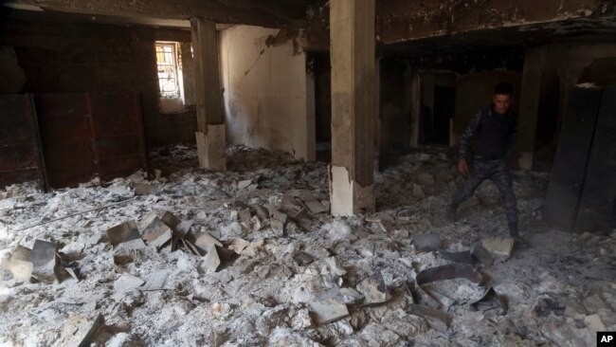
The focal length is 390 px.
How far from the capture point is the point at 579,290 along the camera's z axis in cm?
312

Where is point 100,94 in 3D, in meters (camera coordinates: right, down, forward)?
(-3.63, -1.39, 6.75)

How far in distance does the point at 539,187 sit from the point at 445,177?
1396mm

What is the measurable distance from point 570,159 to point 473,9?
2332 millimetres

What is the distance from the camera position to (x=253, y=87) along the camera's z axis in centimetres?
1022

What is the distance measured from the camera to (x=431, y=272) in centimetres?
345

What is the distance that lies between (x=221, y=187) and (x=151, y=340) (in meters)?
4.10

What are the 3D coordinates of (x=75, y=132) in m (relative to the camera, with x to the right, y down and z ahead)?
(-4.02, -0.71, 6.65)

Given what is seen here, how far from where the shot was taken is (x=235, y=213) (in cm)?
497

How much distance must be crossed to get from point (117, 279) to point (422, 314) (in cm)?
272

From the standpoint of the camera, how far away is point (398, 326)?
282 centimetres

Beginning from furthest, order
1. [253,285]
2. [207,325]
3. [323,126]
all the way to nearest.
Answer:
1. [323,126]
2. [253,285]
3. [207,325]

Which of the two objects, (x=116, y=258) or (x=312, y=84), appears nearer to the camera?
(x=116, y=258)

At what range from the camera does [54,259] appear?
373cm

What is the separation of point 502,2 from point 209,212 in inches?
183

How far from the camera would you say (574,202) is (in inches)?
170

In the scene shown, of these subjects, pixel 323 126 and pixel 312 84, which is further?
pixel 323 126

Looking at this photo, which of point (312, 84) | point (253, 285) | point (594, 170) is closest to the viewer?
point (253, 285)

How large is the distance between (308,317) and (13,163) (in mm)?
5993

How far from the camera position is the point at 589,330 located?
2.62 meters

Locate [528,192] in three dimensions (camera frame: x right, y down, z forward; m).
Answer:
(3.30, 0.29, 5.77)

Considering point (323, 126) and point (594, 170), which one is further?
point (323, 126)

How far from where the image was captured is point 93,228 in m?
4.80
